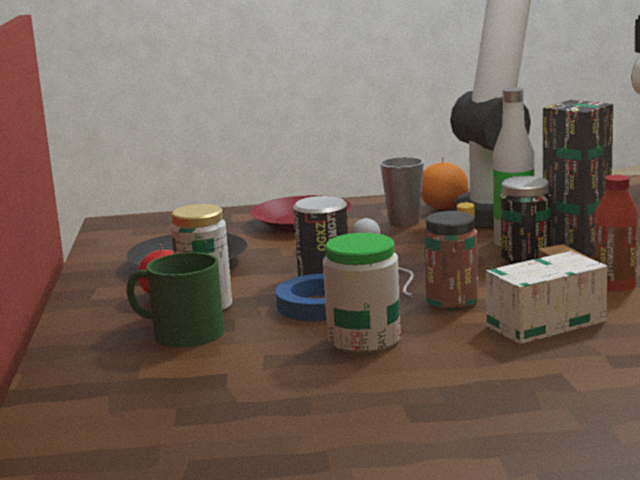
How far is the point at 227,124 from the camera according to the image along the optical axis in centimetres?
385.3

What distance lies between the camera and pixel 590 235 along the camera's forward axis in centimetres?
157.9

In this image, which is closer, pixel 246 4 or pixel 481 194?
pixel 481 194

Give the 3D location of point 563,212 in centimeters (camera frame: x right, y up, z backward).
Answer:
(34.6, 3.9, -158.4)

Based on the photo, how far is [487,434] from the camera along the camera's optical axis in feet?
3.601

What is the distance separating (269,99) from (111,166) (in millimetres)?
594

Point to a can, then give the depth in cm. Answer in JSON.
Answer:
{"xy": [317, 230], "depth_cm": 151.4}

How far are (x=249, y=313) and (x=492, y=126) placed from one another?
1.665ft

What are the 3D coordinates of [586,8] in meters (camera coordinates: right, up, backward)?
(1.013, 0.880, -4.238)

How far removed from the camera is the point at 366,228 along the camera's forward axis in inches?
65.85

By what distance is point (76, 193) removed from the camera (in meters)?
3.729

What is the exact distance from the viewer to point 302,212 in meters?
1.515

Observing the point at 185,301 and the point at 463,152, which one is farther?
the point at 463,152

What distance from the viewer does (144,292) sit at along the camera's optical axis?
1.557 m

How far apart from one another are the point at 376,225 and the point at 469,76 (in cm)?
256.6

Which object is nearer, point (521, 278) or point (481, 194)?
point (521, 278)

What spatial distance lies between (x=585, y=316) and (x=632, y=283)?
150mm

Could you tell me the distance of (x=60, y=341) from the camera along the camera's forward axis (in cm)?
139.9
